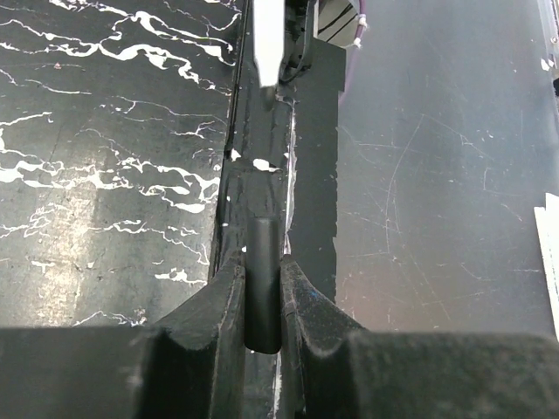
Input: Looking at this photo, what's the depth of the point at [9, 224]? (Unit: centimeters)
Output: around 29 centimeters
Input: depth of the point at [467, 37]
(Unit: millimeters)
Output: around 567 millimeters
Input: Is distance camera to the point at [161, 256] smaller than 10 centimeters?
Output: no
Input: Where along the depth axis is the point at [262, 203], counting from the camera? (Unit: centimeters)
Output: around 37 centimeters
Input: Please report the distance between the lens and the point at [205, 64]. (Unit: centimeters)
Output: around 39 centimeters
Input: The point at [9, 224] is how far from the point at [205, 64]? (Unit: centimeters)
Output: around 24 centimeters
